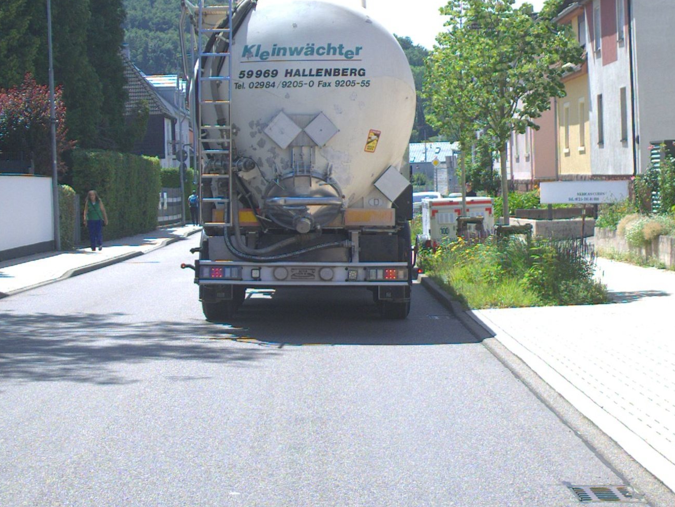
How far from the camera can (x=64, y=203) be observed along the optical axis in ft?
145

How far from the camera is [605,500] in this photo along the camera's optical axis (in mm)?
8927

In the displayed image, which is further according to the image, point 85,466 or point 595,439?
point 595,439

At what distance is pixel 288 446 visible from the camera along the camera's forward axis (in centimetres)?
1082

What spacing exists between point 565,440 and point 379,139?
8.28 metres

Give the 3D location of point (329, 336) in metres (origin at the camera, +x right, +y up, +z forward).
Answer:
(-0.08, -0.88, 18.87)

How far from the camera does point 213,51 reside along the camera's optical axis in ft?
61.5

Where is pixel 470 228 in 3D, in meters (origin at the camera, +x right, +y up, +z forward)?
(2.46, 0.46, 32.64)

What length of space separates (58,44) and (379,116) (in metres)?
38.2

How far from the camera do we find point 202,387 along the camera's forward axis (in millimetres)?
14099

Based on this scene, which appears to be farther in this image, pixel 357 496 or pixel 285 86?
pixel 285 86

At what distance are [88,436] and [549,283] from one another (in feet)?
41.3

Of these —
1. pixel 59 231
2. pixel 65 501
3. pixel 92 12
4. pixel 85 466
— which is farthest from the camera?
pixel 92 12

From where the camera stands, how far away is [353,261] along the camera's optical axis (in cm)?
1917

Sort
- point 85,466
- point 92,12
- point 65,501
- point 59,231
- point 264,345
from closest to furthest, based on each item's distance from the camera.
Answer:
point 65,501 < point 85,466 < point 264,345 < point 59,231 < point 92,12

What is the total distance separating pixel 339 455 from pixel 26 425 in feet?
8.23

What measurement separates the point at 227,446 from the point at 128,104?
2011 inches

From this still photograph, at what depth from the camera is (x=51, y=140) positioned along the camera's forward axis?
1770 inches

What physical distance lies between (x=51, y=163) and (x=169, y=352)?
29.1 m

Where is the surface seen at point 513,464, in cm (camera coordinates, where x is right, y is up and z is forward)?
(100, -119, 1010)

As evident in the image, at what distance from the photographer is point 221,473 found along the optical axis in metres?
9.87

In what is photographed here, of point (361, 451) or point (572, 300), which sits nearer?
point (361, 451)

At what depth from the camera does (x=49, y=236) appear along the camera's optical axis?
138 ft
